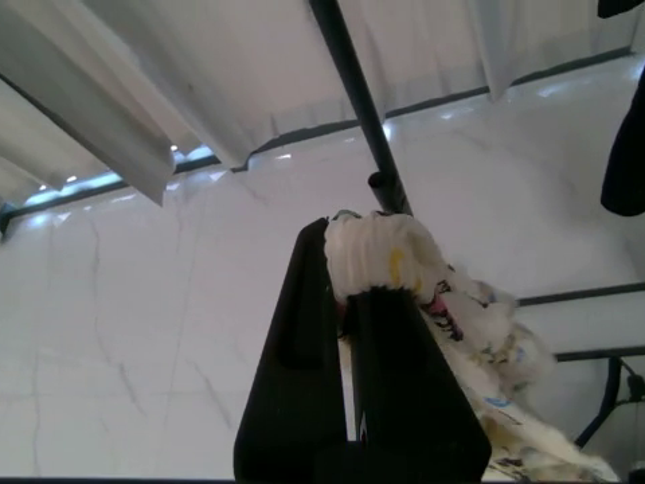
How far into the scene is the spot at [242, 84], counting from the camera, in m?
1.43 meters.
does the spot at [151, 297] sit closer to the lens than the spot at [65, 215] does
Yes.
Say the depth of the spot at [250, 121]. Give it in m.
1.57 meters.
What depth does the camera see the spot at [178, 176] at, in m?
1.78 meters.
